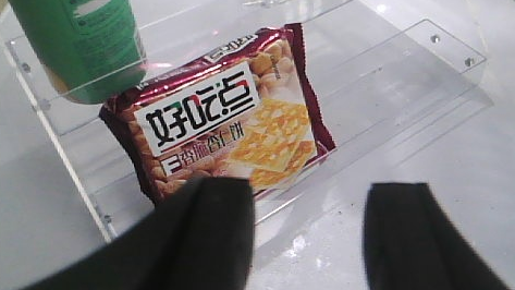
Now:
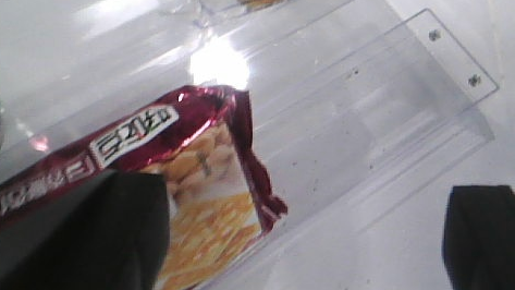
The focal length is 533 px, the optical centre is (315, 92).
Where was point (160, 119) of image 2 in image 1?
[246, 38]
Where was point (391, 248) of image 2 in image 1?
[419, 175]
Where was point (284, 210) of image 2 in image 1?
[333, 148]
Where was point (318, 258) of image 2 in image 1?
[362, 184]
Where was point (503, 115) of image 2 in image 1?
[498, 89]
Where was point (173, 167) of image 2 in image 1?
[256, 62]
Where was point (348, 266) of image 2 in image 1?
hidden
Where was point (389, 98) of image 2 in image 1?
[407, 85]
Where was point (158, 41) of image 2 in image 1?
hidden
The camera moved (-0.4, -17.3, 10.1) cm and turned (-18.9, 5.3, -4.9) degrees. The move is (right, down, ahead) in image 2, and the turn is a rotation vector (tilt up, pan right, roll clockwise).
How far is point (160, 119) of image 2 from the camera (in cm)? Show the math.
Same point in image 1: (246, 38)
Lens distortion: small
With the camera's turn undone = (246, 38) rotated by (18.9, -5.3, 4.9) degrees = (199, -165)
Disparity in y = -165 - 119 = -284 px
Pixels from centre = -165 - 92 = -257 px
Depth = (focal length × move down - pixels from centre × move ahead) / disparity = (533 × (-17.3) - (-257) × 10.1) / (-284) = (-9220.9 - (-2595.7)) / (-284) = -6625.2 / (-284) = 23.3 cm
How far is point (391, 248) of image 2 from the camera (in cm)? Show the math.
Same point in image 1: (419, 175)
Lens distortion: small
With the camera's turn undone = (419, 175) rotated by (18.9, -5.3, 4.9) degrees = (368, 4)
Disparity in y = 4 - 248 = -244 px
Pixels from centre = 4 - 92 = -88 px
Depth = (focal length × move down - pixels from centre × move ahead) / disparity = (533 × (-17.3) - (-88) × 10.1) / (-244) = (-9220.9 - (-888.8)) / (-244) = -8332.1 / (-244) = 34.1 cm
